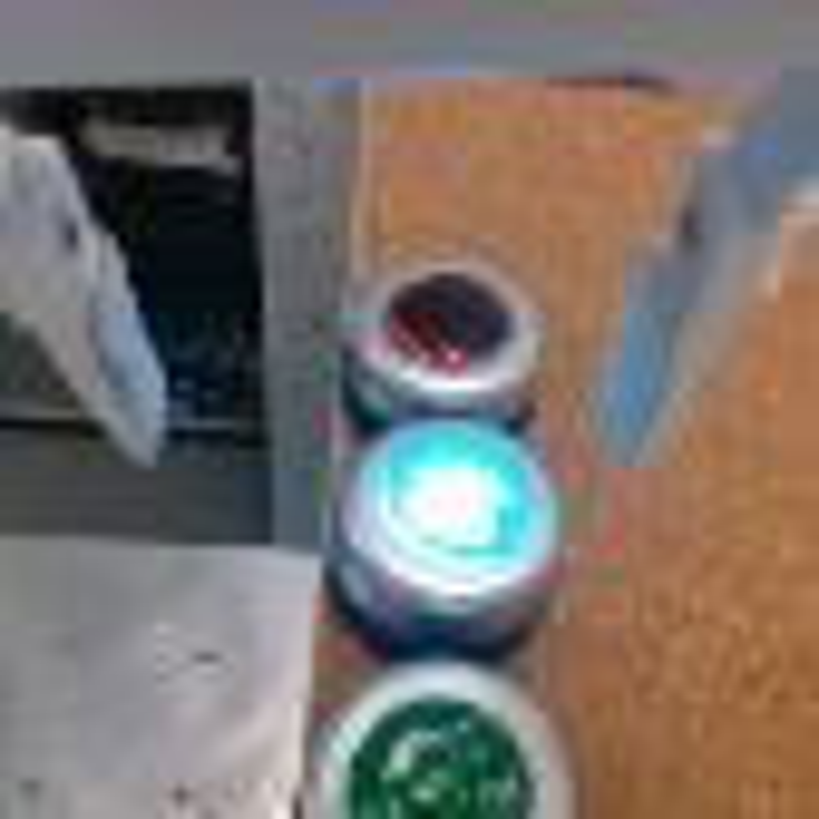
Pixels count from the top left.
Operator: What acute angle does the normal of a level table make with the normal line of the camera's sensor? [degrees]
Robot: 40 degrees
